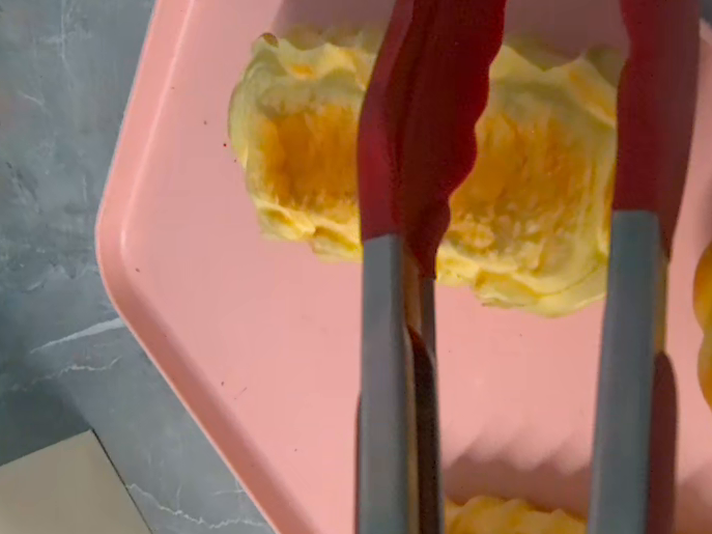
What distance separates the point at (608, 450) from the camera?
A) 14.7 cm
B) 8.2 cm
B
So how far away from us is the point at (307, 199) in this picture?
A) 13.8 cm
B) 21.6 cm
B
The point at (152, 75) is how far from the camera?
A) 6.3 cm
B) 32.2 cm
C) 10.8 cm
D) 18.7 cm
B
